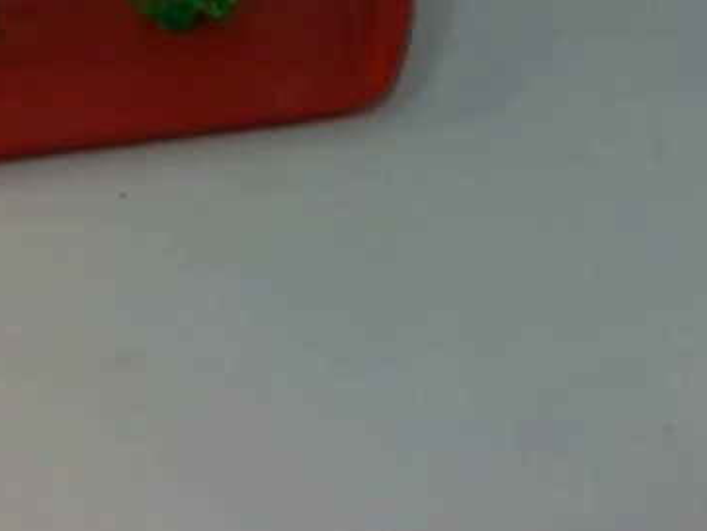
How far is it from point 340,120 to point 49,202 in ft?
0.468

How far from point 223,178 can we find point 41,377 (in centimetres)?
12.9

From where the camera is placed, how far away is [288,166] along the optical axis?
574 millimetres

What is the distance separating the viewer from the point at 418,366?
0.487 m

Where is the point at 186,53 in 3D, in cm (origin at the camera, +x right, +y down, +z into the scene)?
(-8.6, -11.0, 63.4)

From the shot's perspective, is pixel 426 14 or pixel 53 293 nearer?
pixel 53 293

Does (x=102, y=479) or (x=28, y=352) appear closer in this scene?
(x=102, y=479)

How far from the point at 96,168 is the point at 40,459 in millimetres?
164

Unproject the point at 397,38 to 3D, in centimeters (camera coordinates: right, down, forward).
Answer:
(2.2, -11.4, 59.8)

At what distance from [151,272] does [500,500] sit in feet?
0.634

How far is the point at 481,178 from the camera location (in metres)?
0.556

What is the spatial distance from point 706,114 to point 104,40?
0.314m

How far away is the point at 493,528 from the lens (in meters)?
0.435

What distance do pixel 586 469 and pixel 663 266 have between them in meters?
0.110

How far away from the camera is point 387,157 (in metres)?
0.572

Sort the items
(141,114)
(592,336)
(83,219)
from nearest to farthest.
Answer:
(592,336), (83,219), (141,114)

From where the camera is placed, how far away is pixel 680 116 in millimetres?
571

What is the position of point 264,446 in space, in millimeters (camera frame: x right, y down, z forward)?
(-35, 71, 470)

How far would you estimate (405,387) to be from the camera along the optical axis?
1.580ft

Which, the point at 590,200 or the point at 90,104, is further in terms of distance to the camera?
the point at 90,104

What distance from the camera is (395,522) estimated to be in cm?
44.2

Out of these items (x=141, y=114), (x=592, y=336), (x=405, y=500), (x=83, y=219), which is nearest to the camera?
(x=405, y=500)

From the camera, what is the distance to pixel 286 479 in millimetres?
459
